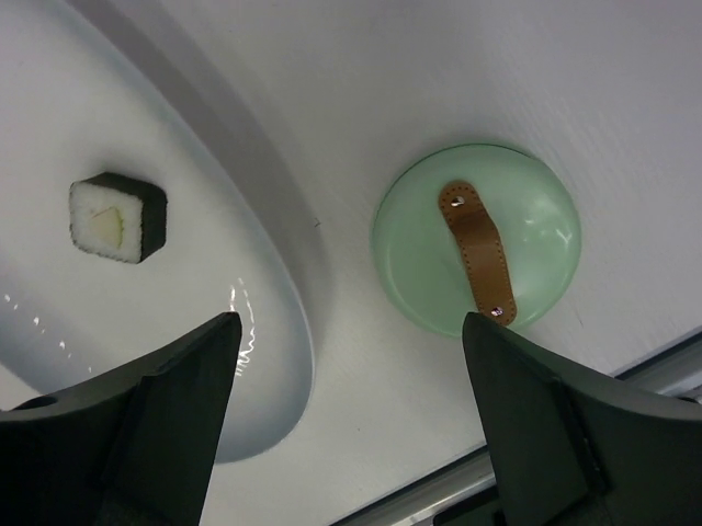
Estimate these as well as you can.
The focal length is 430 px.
the dark-and-white cube at [119, 217] vs the white oval plate at [287, 329] closer to fingers: the white oval plate
fingertips → the green lid at [477, 236]: 8 cm
